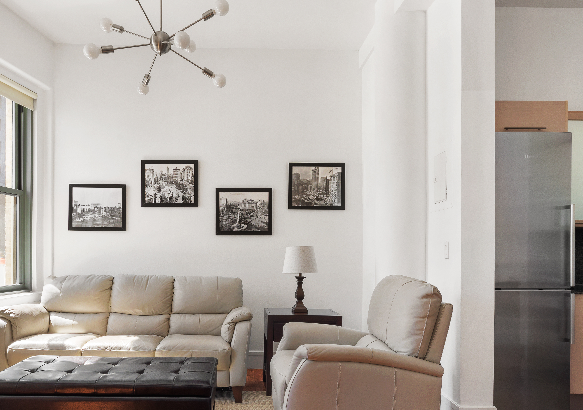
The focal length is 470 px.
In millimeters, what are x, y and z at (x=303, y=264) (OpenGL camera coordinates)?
(92, -492, -3829)

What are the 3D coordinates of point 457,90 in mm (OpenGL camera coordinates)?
(1050, 721, -3235)

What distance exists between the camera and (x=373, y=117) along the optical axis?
14.5 ft

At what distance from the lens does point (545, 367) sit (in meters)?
3.18

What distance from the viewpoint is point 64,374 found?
7.81 feet

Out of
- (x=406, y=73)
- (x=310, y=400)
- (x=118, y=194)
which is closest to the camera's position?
(x=310, y=400)

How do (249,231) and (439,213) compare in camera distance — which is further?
(249,231)

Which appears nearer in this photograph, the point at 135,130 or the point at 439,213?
the point at 439,213

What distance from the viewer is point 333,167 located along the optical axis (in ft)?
15.7

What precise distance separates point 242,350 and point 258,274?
119 cm

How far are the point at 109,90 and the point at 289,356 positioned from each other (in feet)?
10.7

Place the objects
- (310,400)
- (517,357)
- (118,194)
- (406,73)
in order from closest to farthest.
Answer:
(310,400) < (517,357) < (406,73) < (118,194)

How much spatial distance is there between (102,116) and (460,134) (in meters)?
3.28

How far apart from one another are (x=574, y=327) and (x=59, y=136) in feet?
15.0

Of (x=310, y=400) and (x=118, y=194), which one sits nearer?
(x=310, y=400)

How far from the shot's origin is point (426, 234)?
12.3 feet

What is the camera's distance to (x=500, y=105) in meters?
3.56

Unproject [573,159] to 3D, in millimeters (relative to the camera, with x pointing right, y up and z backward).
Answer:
(2079, 324, -3800)

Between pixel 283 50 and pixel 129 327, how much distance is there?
3040mm

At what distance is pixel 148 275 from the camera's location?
4164 millimetres

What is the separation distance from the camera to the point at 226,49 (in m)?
4.80

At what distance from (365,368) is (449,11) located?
2466mm

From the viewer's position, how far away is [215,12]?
2.58 m
